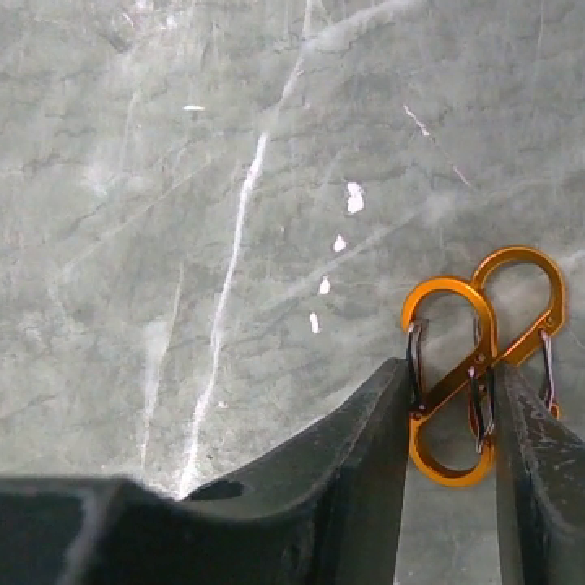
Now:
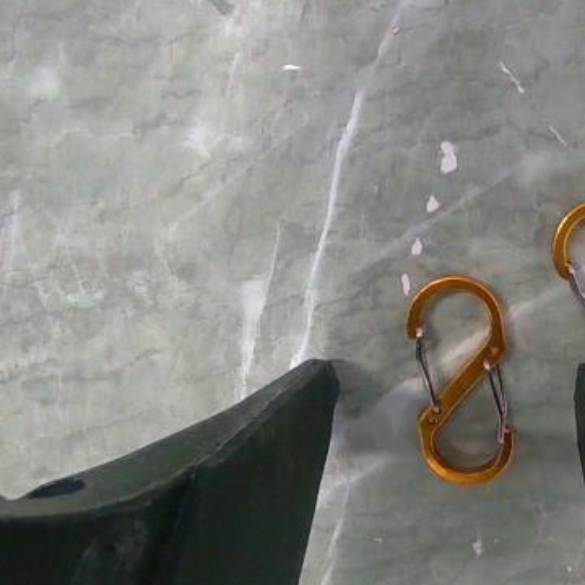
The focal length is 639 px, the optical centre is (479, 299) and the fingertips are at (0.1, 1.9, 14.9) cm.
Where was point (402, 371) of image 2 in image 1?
[312, 409]
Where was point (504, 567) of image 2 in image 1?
out of view
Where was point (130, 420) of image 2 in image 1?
[22, 468]
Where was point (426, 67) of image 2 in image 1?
[331, 109]
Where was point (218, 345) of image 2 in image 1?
[119, 388]
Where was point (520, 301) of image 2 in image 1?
[429, 338]
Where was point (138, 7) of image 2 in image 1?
[27, 42]
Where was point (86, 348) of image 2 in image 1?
out of view
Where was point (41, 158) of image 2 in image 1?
out of view
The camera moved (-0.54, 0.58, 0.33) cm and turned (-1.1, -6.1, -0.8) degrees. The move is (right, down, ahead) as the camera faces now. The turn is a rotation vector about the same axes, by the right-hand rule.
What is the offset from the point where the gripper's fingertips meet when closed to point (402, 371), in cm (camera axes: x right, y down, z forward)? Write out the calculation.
Match in image 1: (312, 409)
Lens distortion: small
Corrected for the turn = (312, 409) rotated by (1.1, 6.1, 0.8) degrees = (382, 392)
Disparity in y = 392 - 371 = 21 px
Pixels from centre = 392 - 299 = 93 px
Depth = (focal length · move down - pixels from centre · move ahead) / disparity = (639 · 0.58 - 93 · 0.33) / 21 = (370.62 - 30.69) / 21 = 339.93 / 21 = 16.2 cm
Right of the camera = (x - centre x) · depth / focal length = (402 - 479) · 16.2 / 639 = -2.0 cm
Down from the camera = (y - centre y) · depth / focal length = (371 - 299) · 16.2 / 639 = 1.8 cm
From the fingertips = (right, down, depth) - fingertips = (-2.0, 1.8, 16.2) - (0.1, 1.9, 14.9) = (-2.1, -0.1, 1.3) cm
Between the fingers? maybe
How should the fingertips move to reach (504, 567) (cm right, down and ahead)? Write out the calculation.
Match in image 1: out of view, so can't triangulate
Depth by eye ≈ 16.5 cm
Right of the camera = (x - centre x) · depth / focal length = (504 - 479) · 16.5 / 639 = 0.6 cm
Down from the camera = (y - centre y) · depth / focal length = (567 - 299) · 16.5 / 639 = 6.9 cm
From the fingertips = (right, down, depth) - fingertips = (0.6, 6.9, 16.5) - (0.1, 1.9, 14.9) = (0.5, 5.0, 1.6) cm
Between the fingers? no
